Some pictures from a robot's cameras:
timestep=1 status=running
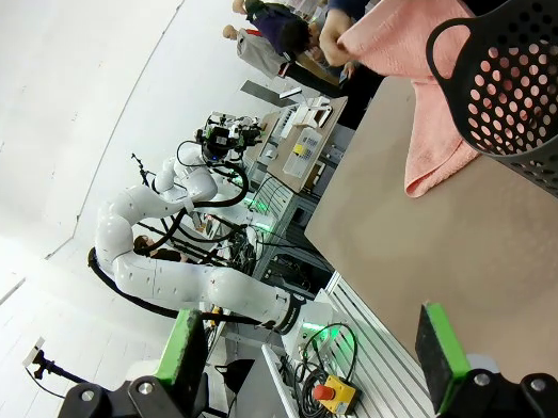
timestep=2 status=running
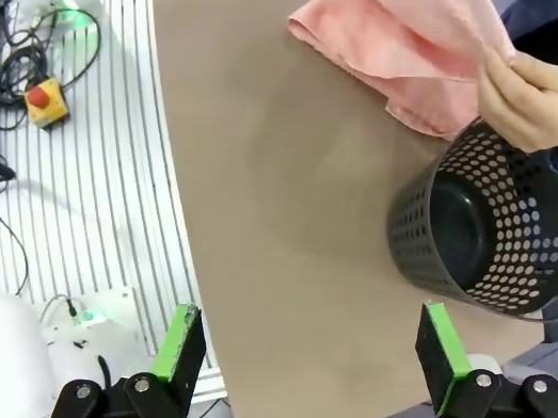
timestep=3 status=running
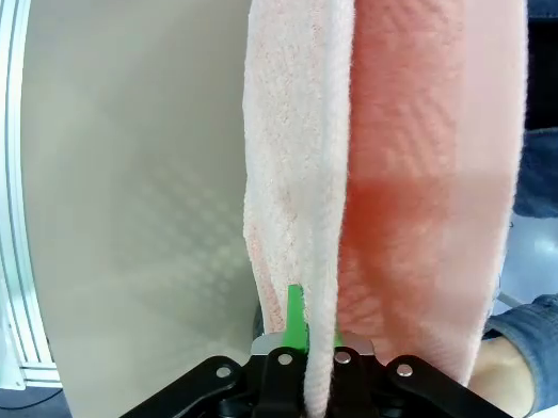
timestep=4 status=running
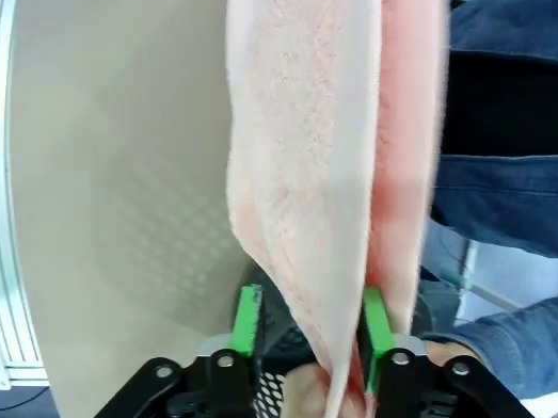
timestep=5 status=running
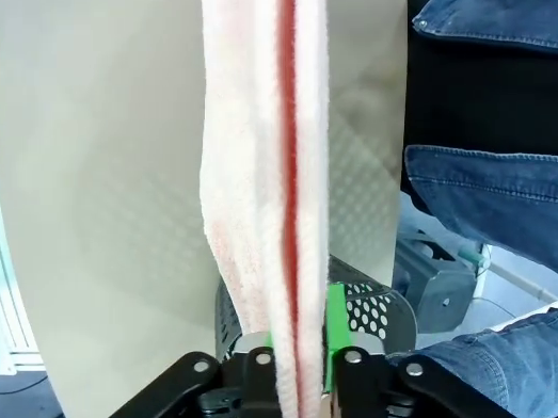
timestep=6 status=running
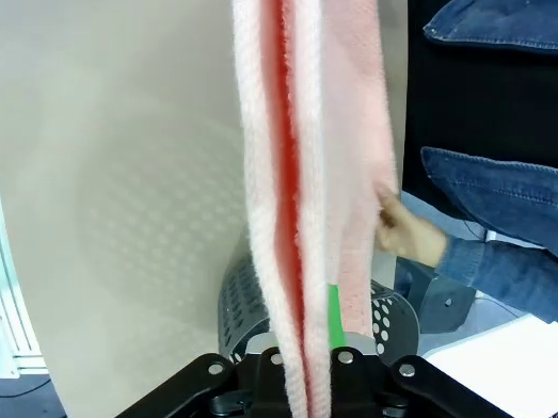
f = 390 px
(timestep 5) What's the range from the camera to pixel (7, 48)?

About 0.38 meters from the camera.

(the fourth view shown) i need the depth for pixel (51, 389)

About 0.48 meters from the camera.

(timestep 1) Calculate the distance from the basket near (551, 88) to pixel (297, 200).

I get 1.57 meters.

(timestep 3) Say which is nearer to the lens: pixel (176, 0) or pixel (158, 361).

Pixel (176, 0) is nearer the lens.

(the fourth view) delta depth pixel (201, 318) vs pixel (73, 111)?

Pixel (201, 318) is 0.11 meters farther back.

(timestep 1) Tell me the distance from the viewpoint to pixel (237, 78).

Pixel (237, 78) sits about 3.71 meters away.

